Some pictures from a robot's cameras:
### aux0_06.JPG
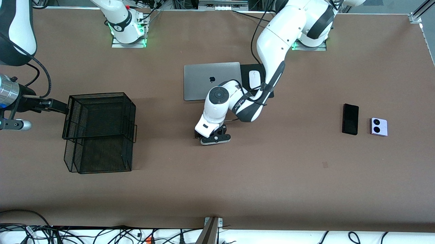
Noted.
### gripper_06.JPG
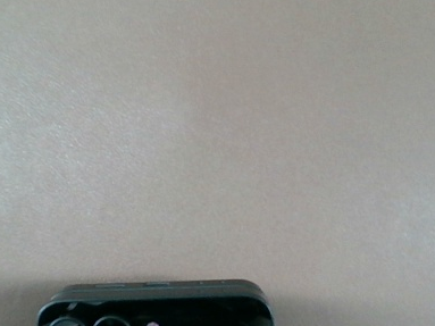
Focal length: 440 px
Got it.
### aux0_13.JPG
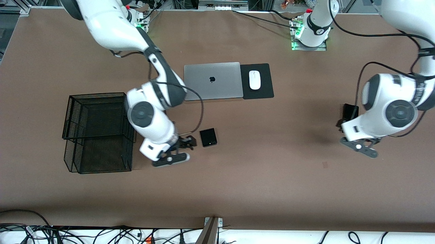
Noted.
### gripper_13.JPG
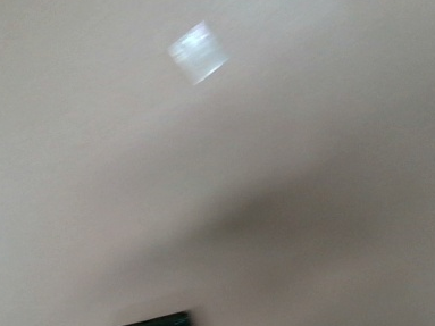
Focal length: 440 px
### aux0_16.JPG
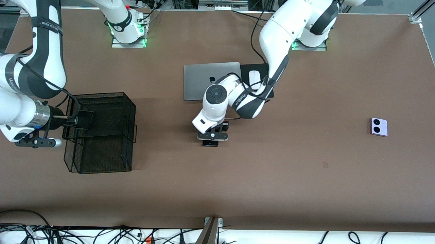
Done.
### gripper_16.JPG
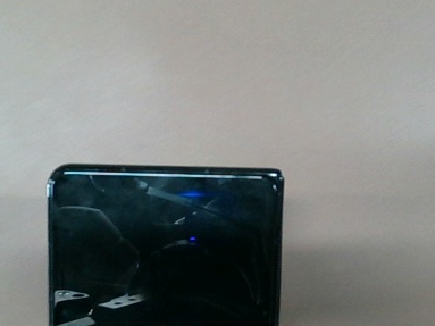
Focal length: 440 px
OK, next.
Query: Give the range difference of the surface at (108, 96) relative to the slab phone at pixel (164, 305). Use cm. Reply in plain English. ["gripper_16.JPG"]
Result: Approximately 6.1 cm.
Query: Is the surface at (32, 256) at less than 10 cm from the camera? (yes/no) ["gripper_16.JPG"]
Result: No
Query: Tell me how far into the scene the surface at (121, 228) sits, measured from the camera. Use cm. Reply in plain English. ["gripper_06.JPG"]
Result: About 15.9 cm.
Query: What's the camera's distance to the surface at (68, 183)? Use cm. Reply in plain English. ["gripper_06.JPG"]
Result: Somewhere near 15.7 cm.
